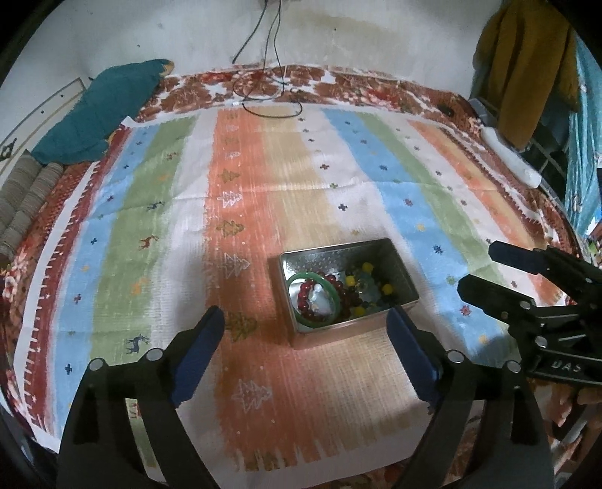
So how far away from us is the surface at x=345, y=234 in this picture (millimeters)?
The camera is 359 millimeters from the surface at x=345, y=234.
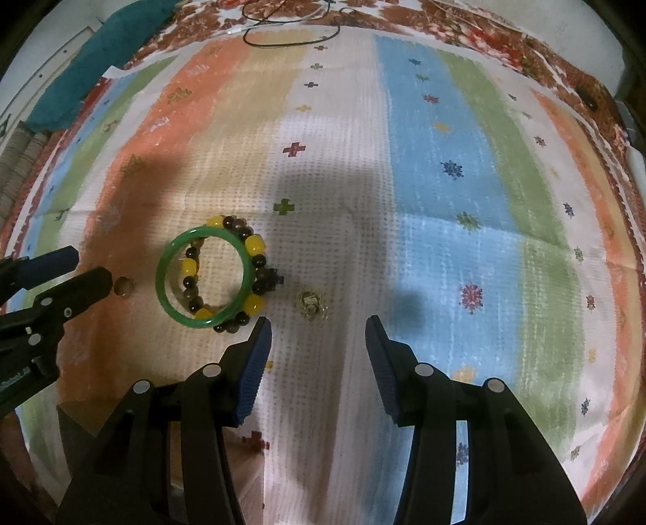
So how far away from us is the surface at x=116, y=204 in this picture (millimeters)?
The camera is 187 millimeters from the surface at x=116, y=204.
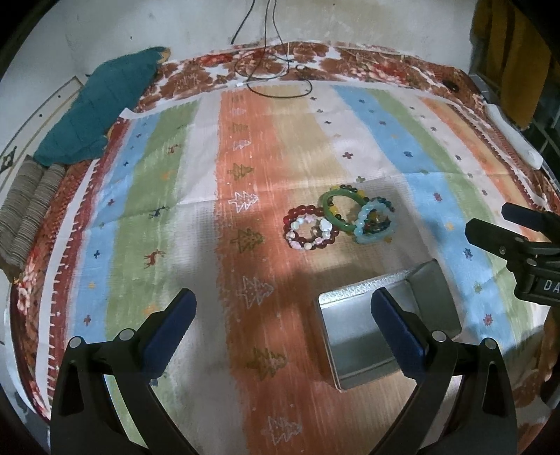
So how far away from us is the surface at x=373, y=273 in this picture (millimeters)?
The camera is 253 millimeters from the surface at x=373, y=273.
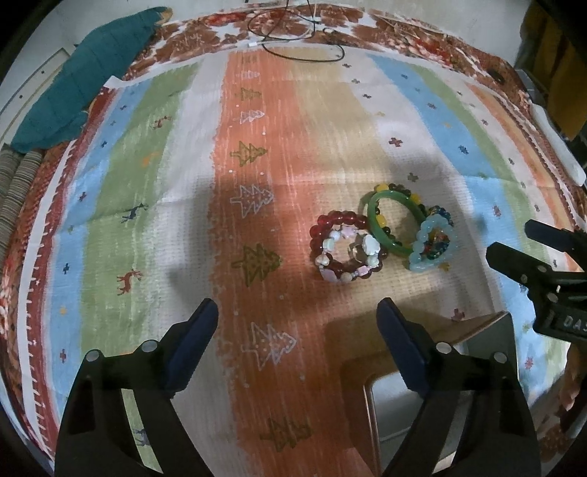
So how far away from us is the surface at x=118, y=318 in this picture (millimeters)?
The camera is 163 millimeters from the surface at x=118, y=318.
